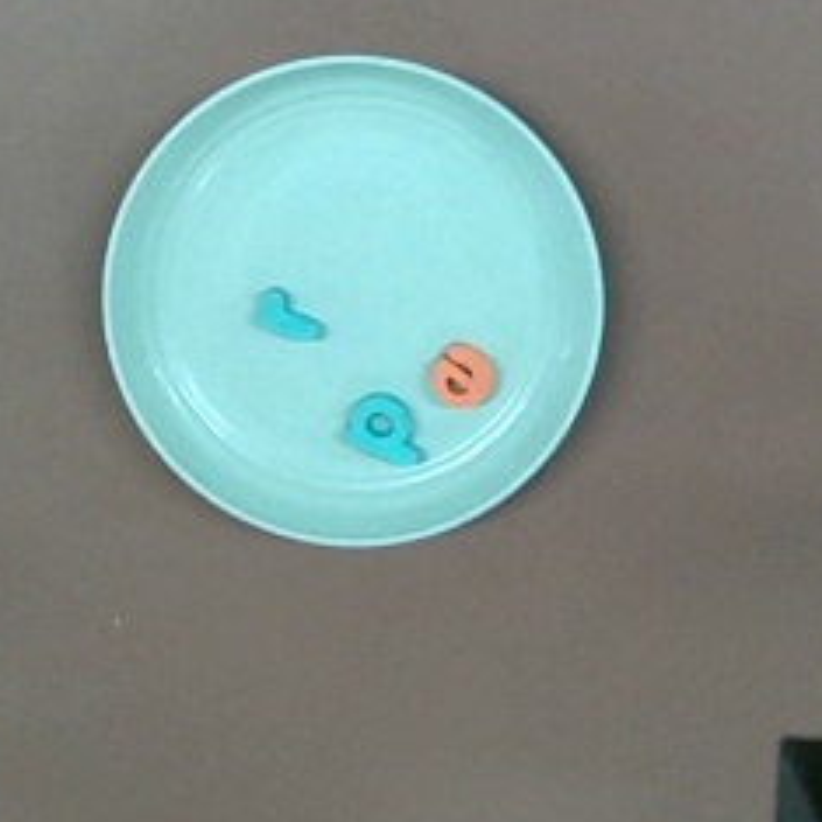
What's the depth to the blue plate located at [351, 288] (meters)? Digits only.
=> 0.557
What does the blue plate located at [351, 288] measure across (meters)? Digits only.
=> 0.200
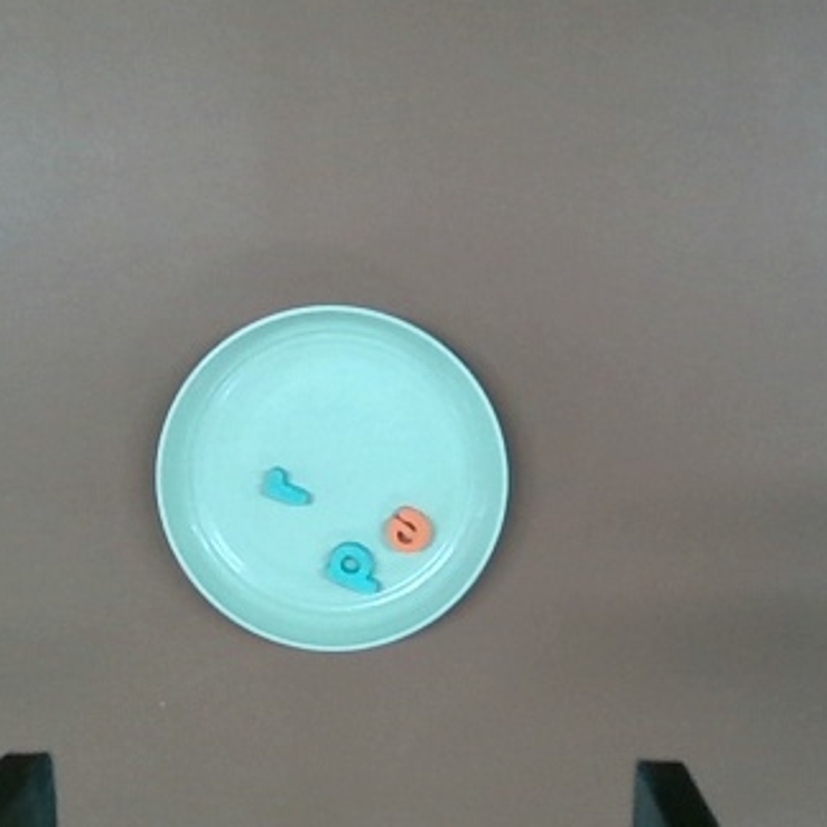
What's the depth to the blue plate located at [329, 421] (meters)? Digits only.
=> 0.572
